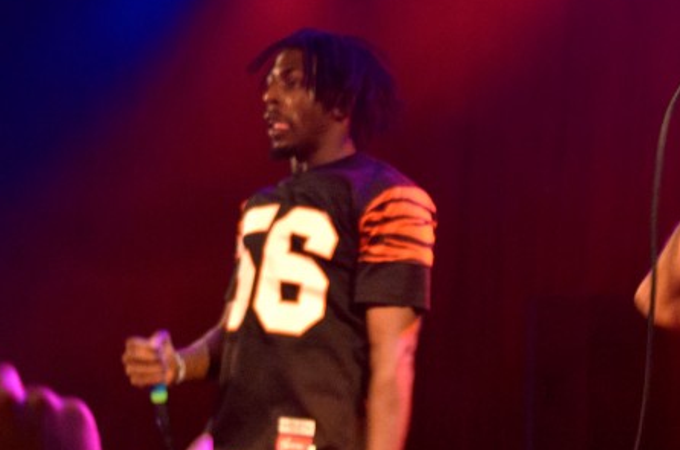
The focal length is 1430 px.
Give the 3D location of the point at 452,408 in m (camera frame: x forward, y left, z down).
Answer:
(7.53, -0.59, 0.95)

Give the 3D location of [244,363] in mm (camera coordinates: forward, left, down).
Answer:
(3673, 243, 353)

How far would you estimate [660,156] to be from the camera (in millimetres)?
2699

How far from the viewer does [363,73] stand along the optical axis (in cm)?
408

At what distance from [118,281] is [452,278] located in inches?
88.6

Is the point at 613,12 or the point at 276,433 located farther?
the point at 613,12

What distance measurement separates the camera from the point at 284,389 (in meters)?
3.60

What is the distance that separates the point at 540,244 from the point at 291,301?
383 centimetres

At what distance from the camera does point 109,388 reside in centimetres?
866

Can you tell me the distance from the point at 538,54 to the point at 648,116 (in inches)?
28.0

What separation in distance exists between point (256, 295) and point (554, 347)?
3.04m

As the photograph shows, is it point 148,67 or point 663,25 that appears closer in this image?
point 663,25

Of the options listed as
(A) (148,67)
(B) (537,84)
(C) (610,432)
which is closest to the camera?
(C) (610,432)

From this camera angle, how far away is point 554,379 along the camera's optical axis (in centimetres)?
643

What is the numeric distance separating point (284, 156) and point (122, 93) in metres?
4.90

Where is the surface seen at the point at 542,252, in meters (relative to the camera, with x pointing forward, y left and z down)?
(7.33, -1.03, 0.14)

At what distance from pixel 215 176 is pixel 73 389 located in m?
1.55

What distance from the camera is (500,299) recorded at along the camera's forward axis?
7.45 metres

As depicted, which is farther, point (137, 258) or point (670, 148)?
point (137, 258)

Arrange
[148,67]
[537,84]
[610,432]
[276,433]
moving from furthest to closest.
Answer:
[148,67], [537,84], [610,432], [276,433]

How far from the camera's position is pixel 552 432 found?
246 inches

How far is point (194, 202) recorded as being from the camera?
8607 mm

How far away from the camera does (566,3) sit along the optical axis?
24.0 feet
